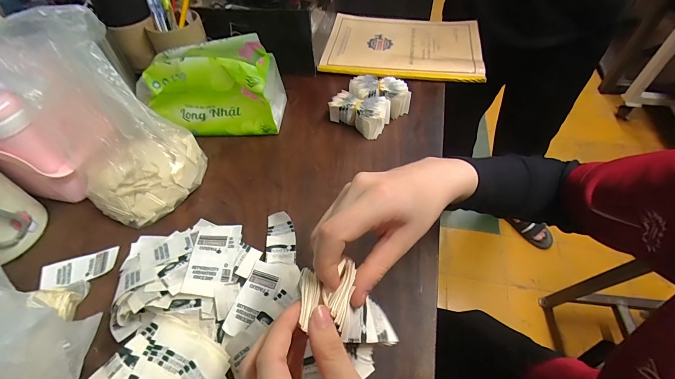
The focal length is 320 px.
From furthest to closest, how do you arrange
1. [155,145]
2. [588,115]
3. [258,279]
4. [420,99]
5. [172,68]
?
[588,115], [420,99], [172,68], [155,145], [258,279]

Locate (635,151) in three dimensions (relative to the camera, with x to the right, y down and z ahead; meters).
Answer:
(1.503, -0.191, 1.623)

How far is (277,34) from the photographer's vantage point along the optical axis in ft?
1.818

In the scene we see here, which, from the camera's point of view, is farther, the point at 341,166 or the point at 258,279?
the point at 341,166

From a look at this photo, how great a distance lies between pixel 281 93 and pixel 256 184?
0.572 feet

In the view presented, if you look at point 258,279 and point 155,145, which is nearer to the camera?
point 258,279

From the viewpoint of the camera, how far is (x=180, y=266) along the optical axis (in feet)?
1.097

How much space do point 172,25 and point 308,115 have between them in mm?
247

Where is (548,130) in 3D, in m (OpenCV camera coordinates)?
(0.623, -0.175, 0.952)

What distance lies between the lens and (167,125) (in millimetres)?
411

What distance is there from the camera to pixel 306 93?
55.7 centimetres

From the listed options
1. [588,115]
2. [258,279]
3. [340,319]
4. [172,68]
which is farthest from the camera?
[588,115]

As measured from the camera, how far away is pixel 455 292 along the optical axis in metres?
1.095

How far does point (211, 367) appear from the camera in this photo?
289mm

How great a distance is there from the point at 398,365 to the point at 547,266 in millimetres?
988

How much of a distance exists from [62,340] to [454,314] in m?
0.540

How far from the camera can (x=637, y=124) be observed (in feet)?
4.775

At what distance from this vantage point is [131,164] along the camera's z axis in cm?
38.1

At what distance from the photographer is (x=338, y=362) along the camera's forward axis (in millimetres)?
179

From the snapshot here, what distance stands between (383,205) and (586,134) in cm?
190.6

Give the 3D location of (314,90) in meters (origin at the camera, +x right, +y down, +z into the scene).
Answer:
(-0.040, -0.172, 0.560)

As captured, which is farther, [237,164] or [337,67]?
[337,67]

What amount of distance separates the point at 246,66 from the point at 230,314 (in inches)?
12.31
